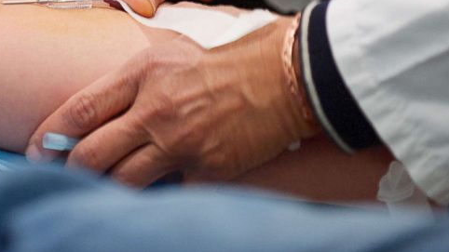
> What's the z-distance of the lab coat cuff at (331,86) from the camera? Measure in cm. Roughly is fine. Digits only.
79
